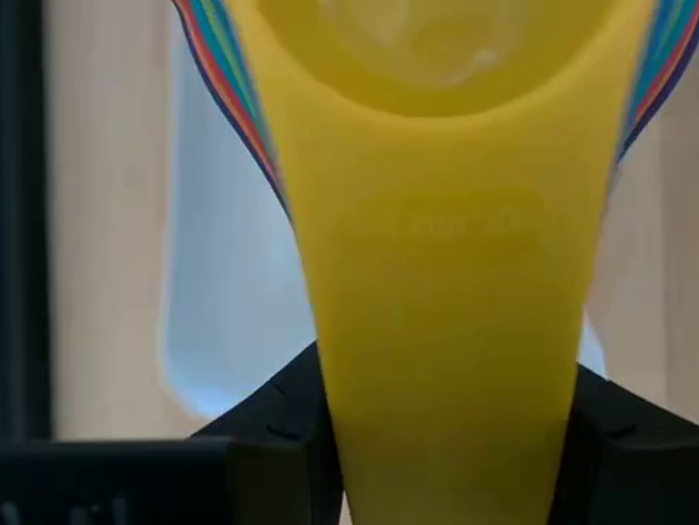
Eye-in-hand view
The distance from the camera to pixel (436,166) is 5.0 cm.
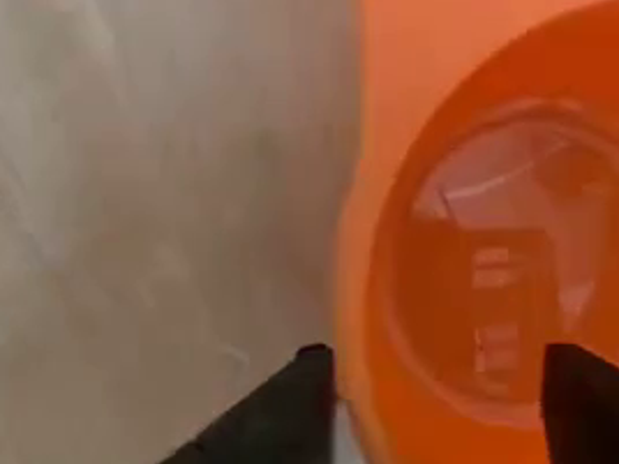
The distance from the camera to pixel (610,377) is 8.9 cm.
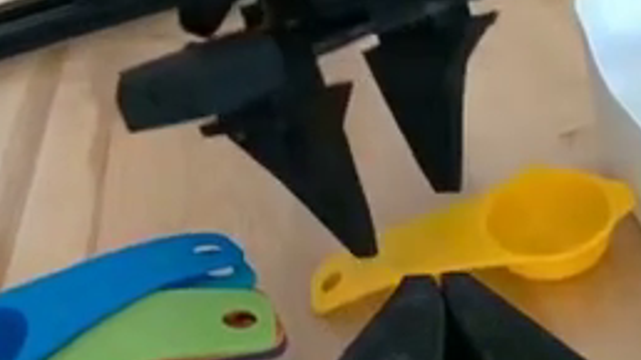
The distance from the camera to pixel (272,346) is 24.0 cm.
